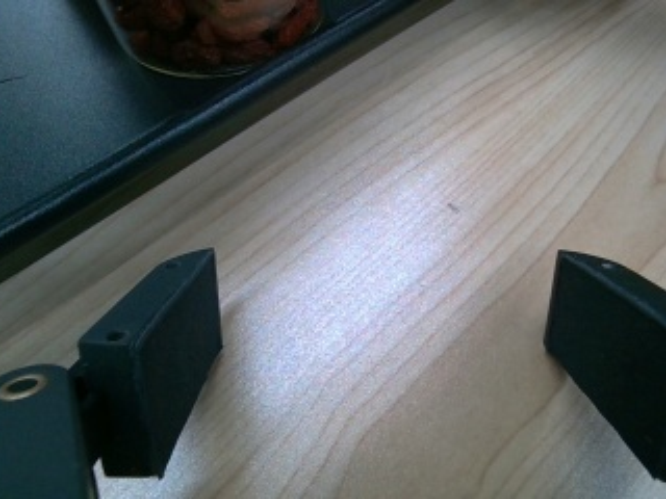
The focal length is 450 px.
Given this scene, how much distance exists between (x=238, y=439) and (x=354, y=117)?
0.308 ft

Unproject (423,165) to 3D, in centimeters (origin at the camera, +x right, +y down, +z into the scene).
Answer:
(2.6, -2.4, 12.7)

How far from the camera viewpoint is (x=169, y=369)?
6.8 cm

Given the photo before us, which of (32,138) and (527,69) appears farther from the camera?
(527,69)

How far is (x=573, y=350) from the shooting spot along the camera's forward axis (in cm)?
8.3

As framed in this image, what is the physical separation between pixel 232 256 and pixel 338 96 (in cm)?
6.2

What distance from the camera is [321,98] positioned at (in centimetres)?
14.1

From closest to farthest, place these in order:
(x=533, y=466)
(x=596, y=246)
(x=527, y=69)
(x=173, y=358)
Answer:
(x=173, y=358), (x=533, y=466), (x=596, y=246), (x=527, y=69)

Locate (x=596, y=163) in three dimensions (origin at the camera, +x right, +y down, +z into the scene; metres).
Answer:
(0.075, -0.025, 0.127)

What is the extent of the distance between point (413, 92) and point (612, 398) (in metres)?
0.10

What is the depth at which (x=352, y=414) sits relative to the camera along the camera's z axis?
0.314 feet

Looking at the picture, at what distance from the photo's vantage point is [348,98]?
0.460 ft

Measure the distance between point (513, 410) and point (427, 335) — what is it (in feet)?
0.08

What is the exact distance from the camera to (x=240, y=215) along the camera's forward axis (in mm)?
121

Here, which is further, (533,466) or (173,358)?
(533,466)

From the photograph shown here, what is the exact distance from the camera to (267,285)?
11.1 cm

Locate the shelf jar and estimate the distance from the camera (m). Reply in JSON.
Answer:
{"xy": [215, 32], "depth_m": 0.119}

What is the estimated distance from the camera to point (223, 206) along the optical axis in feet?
0.40
